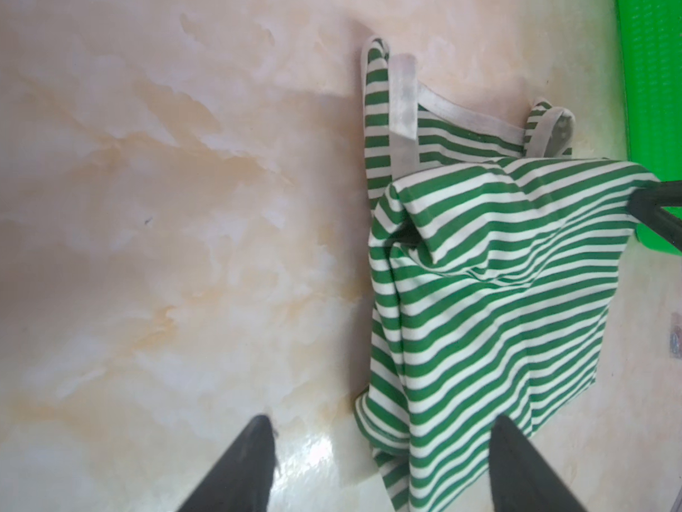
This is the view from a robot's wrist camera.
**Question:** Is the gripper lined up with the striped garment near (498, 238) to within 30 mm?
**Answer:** no

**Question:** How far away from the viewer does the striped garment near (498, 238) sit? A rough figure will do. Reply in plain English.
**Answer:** The striped garment near (498, 238) is at a depth of 179 mm.

